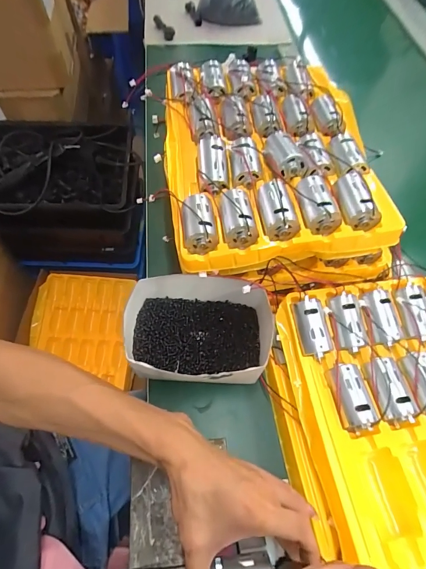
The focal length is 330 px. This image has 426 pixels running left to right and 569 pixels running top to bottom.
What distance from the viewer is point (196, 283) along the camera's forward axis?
14.80 inches

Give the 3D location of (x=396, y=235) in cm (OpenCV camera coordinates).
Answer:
(18.9, -5.0, 33.5)

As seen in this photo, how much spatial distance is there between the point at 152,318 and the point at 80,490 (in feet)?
0.867

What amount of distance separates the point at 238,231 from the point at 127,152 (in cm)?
60.2

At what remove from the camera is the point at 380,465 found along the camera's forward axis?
30.6cm

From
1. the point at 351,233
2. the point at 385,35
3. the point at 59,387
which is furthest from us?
the point at 385,35

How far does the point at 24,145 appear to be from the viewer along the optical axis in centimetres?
84.8

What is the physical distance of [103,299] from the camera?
35.91 inches

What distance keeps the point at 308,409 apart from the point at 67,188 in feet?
2.489

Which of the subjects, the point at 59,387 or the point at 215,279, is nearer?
the point at 59,387

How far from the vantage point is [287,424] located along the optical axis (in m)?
0.349

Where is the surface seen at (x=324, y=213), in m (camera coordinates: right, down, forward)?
(0.112, -0.071, 0.327)

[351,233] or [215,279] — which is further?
[215,279]

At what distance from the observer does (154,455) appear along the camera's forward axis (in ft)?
0.913

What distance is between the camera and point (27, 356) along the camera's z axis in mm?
317

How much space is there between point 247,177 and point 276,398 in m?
0.248

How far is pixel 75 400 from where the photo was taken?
29.2 cm

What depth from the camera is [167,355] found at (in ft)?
1.225

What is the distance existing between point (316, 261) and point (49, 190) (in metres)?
0.682

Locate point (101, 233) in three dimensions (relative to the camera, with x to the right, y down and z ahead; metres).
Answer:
(-0.279, -0.128, 0.816)

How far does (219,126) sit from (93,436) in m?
0.375

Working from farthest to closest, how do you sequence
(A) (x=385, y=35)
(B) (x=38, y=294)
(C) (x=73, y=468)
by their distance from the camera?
(A) (x=385, y=35) > (B) (x=38, y=294) > (C) (x=73, y=468)
